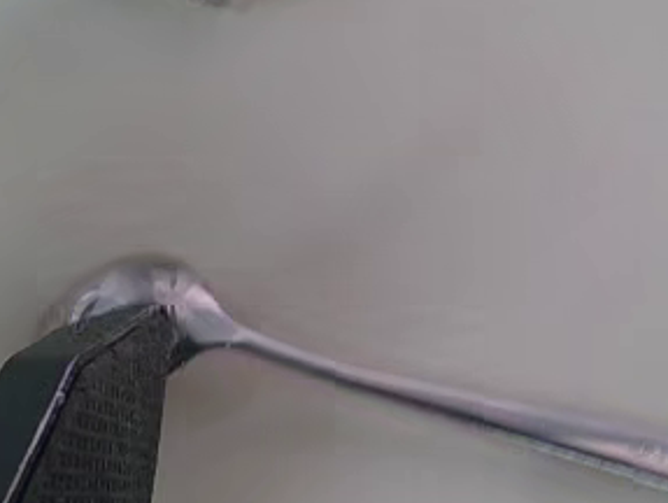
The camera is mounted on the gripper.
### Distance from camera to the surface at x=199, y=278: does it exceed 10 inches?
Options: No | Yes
No

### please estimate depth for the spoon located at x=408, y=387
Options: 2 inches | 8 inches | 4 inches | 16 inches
8 inches

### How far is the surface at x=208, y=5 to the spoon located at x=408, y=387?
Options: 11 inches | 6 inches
6 inches

